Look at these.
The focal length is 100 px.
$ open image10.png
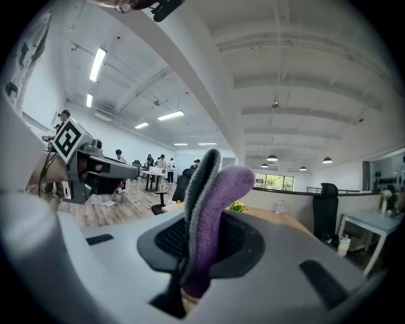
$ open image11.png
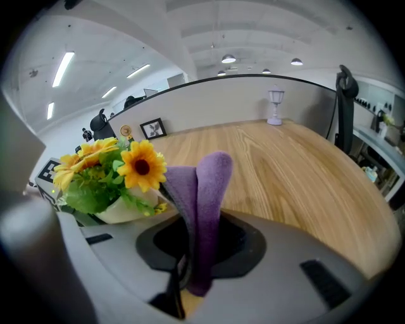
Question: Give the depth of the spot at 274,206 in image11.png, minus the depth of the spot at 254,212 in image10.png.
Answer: -79 centimeters

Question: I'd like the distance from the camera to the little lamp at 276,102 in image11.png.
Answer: 33 centimeters

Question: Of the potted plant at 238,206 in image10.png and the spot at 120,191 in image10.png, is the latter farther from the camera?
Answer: Yes

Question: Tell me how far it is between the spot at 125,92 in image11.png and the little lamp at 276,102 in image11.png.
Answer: 638 centimeters

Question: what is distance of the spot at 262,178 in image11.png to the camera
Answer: 17 centimeters

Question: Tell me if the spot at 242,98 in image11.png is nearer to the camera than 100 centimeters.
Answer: Yes

